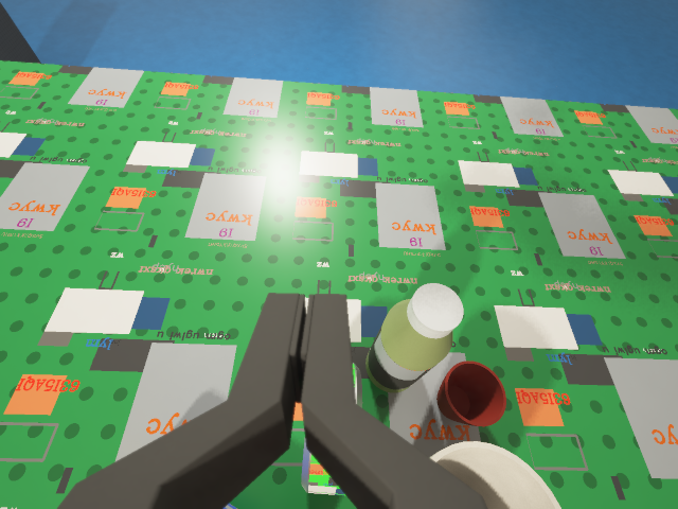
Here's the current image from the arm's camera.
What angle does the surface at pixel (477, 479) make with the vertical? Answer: 7 degrees
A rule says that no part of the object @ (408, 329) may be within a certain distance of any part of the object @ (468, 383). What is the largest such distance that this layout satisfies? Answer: 0.6 inches
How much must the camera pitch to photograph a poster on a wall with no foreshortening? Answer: 58 degrees
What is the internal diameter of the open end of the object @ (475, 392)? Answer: 1.7 inches
